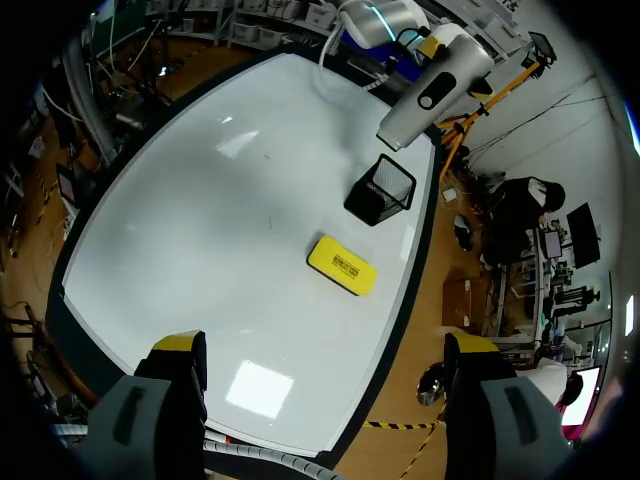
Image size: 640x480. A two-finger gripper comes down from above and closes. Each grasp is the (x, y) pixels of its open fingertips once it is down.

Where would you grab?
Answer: [[330, 290], [344, 244]]

